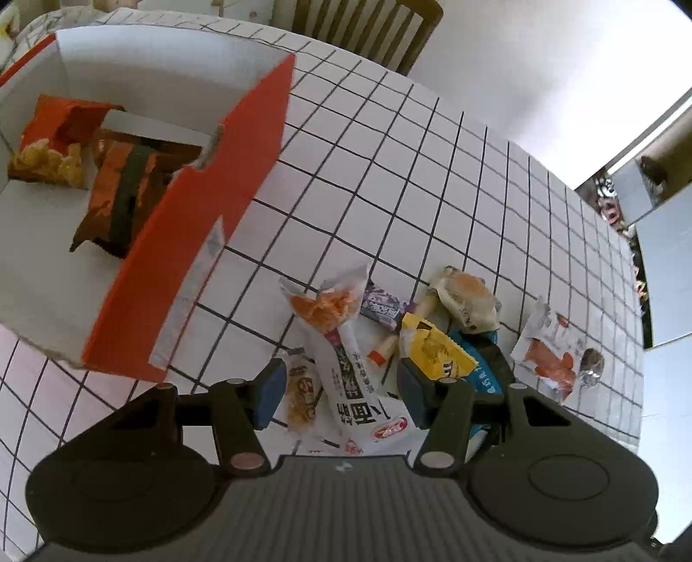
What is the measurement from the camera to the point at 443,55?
2.463 ft

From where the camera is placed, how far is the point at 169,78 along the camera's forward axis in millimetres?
188

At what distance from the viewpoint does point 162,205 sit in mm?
107

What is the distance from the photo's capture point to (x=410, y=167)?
0.288 metres

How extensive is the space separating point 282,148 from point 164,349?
7.44 inches

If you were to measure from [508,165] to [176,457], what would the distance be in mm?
414

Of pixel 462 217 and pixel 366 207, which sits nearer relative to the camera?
pixel 366 207

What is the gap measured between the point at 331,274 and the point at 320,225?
4.0 centimetres

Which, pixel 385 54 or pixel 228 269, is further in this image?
pixel 385 54

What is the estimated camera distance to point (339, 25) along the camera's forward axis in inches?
28.79

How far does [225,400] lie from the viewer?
0.083m

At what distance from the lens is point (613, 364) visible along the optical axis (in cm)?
28.6

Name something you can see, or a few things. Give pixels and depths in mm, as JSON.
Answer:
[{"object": "orange box", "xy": [207, 241], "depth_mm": 174}, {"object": "white packet", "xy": [350, 381], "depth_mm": 159}]

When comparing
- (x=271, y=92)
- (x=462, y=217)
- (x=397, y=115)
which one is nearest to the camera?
(x=271, y=92)

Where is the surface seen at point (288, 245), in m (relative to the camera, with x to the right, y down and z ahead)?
(-0.039, -0.031, 0.228)

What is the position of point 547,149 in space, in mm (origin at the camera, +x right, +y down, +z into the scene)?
(706, -479, 878)

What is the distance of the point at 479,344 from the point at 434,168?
0.180 metres

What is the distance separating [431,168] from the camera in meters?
0.295
